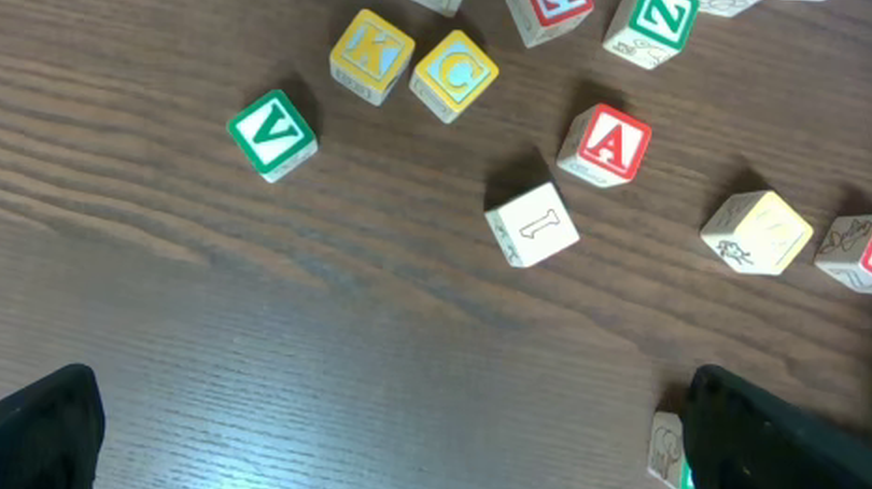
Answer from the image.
Counting pixel columns from the left edge, does the wooden cube at (759, 234) come after the middle column?
Yes
If a tool must reach the wooden cube at (759, 234) from the side not facing the yellow cube at (454, 73), is that left or right, from the camera's view?
Right
